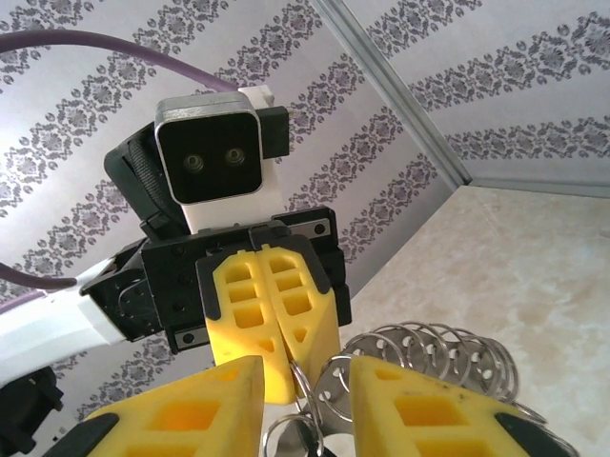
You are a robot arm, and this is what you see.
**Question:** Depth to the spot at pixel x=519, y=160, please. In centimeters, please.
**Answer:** About 66.2 centimeters.

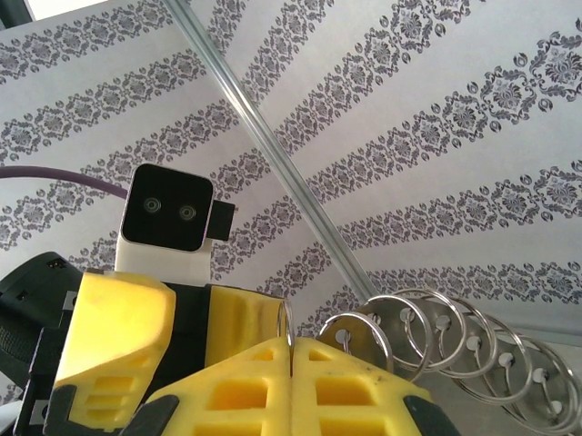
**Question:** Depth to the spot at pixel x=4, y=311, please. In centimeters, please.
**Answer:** About 20.3 centimeters.

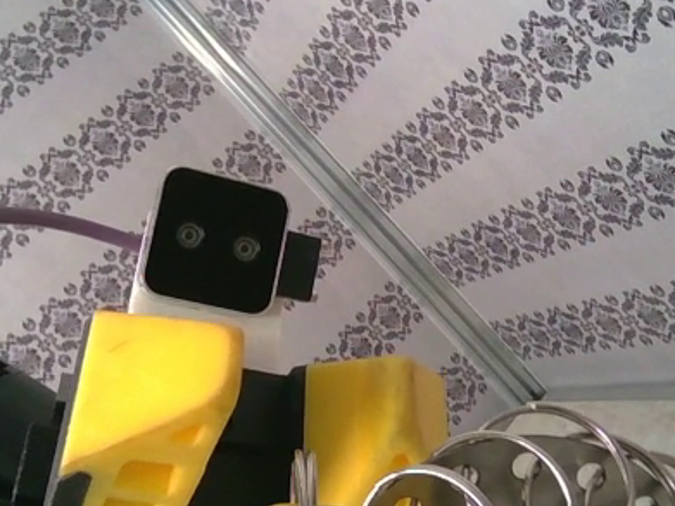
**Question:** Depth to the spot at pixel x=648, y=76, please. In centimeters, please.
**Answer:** About 50.9 centimeters.

